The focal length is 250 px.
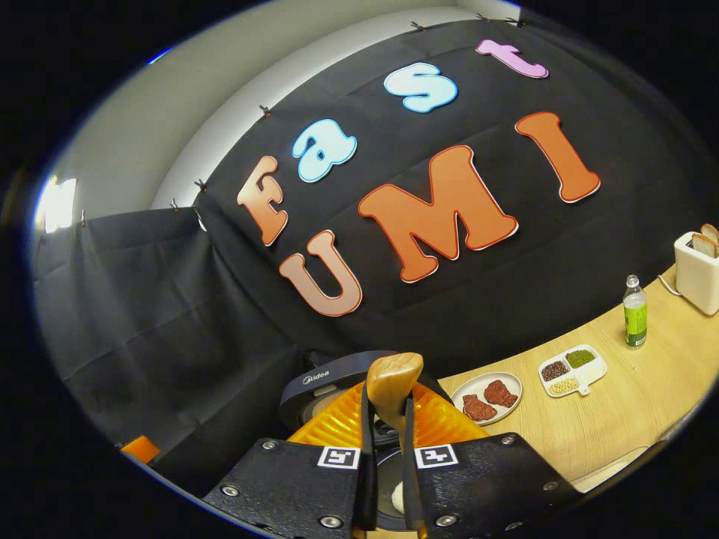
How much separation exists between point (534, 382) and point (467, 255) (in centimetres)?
44.1

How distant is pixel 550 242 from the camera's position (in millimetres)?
487

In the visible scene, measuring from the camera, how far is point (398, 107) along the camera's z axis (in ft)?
1.826

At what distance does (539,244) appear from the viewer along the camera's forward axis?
504 mm

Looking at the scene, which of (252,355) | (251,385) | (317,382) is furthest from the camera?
(252,355)

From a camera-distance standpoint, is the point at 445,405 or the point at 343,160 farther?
the point at 343,160

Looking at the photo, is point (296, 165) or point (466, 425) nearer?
point (466, 425)

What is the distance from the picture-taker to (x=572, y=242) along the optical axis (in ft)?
1.491

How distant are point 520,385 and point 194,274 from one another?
1.243 metres

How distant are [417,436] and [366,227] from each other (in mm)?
667

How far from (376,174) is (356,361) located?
59.3 cm

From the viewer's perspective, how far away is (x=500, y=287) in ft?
1.916

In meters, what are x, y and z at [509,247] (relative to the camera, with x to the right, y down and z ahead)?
(0.398, -0.070, 0.545)

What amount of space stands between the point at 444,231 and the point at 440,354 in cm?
46.2

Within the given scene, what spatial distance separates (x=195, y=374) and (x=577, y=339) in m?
1.215

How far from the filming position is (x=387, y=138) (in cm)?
60.3

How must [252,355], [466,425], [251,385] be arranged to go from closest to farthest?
[466,425] < [251,385] < [252,355]

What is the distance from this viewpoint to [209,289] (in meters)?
0.882

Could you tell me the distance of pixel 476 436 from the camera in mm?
66

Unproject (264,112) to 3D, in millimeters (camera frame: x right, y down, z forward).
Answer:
(-443, -775, 764)

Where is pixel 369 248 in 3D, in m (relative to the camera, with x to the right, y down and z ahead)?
(0.030, -0.073, 0.721)

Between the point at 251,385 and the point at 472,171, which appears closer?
the point at 472,171

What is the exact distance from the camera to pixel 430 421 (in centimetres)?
8.5
